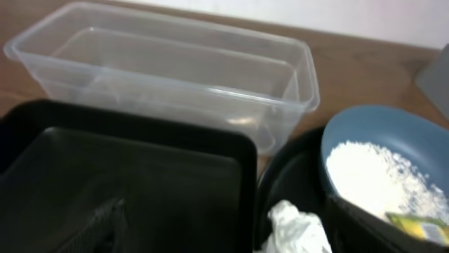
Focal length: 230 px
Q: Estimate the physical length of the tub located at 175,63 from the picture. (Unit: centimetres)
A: Approx. 31.8 cm
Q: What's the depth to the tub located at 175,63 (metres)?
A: Approx. 0.354 m
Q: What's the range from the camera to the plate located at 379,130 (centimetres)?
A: Approx. 31.0 cm
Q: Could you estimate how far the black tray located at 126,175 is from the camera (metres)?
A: Approx. 0.254 m
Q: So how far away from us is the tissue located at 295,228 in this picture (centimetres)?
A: Approx. 21.3 cm
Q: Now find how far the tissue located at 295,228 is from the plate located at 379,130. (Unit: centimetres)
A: Approx. 19.8 cm
